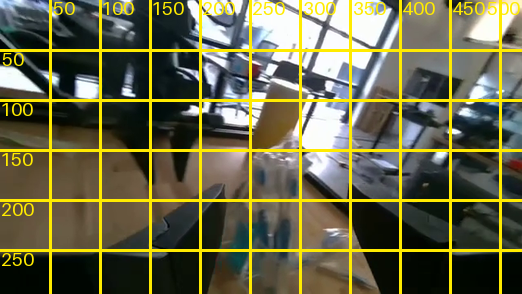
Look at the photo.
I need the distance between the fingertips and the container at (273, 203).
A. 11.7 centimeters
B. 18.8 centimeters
B
